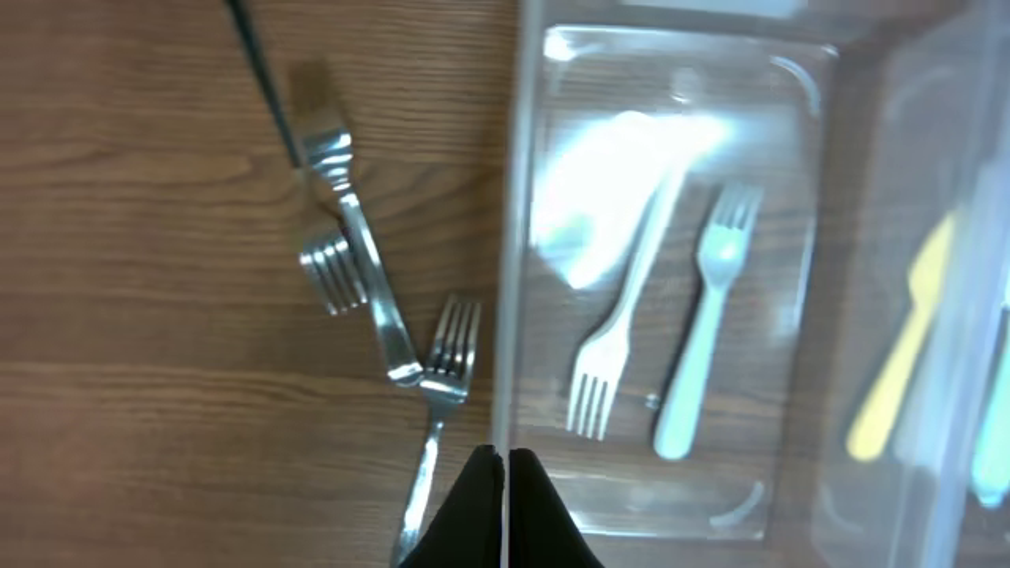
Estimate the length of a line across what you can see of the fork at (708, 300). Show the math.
Physical size ≈ 16.6 cm
Edge pixels: (666, 459), (740, 183)
Size in the image = √((740 − 666)² + (459 − 183)²) = 286 px
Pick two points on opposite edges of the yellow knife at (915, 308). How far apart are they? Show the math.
Physical size ≈ 15.2 cm
Edge pixels: (860, 459), (951, 213)
Size in the image = √((951 − 860)² + (459 − 213)²) = 262 px
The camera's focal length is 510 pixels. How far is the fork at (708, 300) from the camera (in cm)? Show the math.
Distance = focal length × physical size / size in the image = 510 × 16.6 / 286 = 29.6 cm
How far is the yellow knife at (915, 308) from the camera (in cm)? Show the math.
Distance = focal length × physical size / size in the image = 510 × 15.2 / 262 = 29.6 cm
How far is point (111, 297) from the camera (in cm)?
29.2
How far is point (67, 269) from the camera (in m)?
0.289
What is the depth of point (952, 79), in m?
0.276
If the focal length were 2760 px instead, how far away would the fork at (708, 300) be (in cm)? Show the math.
Distance = focal length × physical size / size in the image = 2760 × 16.6 / 286 = 160.2 cm
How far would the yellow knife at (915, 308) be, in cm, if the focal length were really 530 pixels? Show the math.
Distance = focal length × physical size / size in the image = 530 × 15.2 / 262 = 30.7 cm
